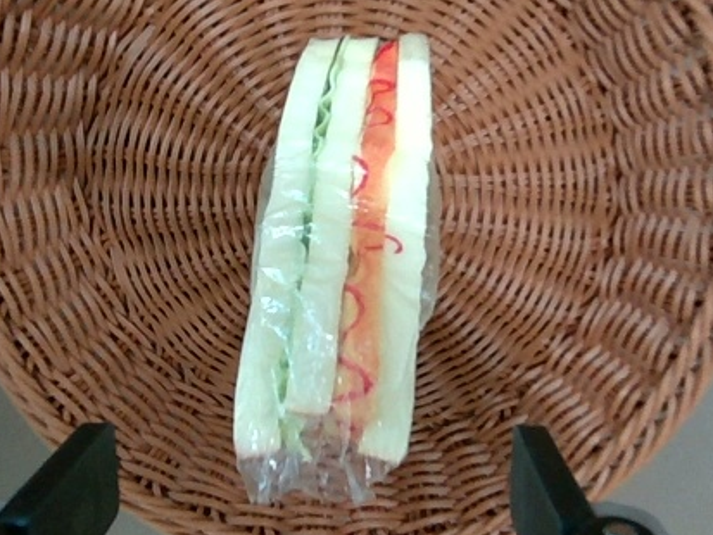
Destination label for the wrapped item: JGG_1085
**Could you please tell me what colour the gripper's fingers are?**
The gripper's fingers are black.

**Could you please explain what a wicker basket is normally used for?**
A wicker basket is normally used for holding, storing or carrying things.

**Work out which of pixel (703, 2) and pixel (358, 25) is closer to the camera.**
pixel (703, 2)

**Which sits closer to the camera, pixel (477, 216) or pixel (252, 377), in this frame?**
pixel (252, 377)

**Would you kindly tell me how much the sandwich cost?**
I'm sorry, but I can't tell the sandwich's price from the photo.

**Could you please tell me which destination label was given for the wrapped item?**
JGG_1085

**The sandwich seen at (340, 273) is it farther from camera than the basket seen at (625, 59)? (yes/no)**
no

